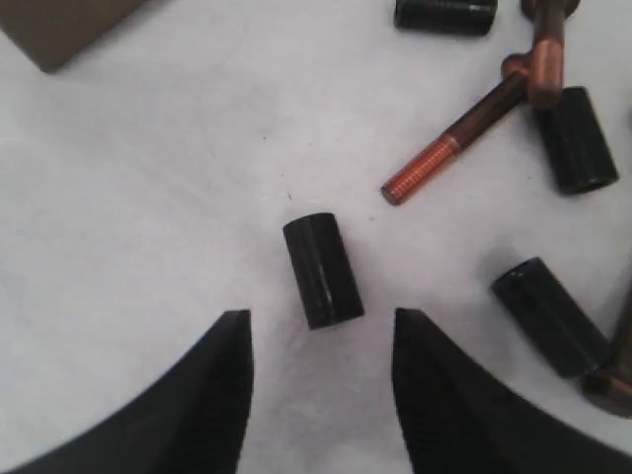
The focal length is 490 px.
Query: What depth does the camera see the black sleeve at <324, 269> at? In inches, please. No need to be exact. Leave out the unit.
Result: 6
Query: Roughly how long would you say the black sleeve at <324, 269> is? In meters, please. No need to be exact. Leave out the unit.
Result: 0.04
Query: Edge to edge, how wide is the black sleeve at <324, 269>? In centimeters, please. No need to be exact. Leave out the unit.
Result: 2
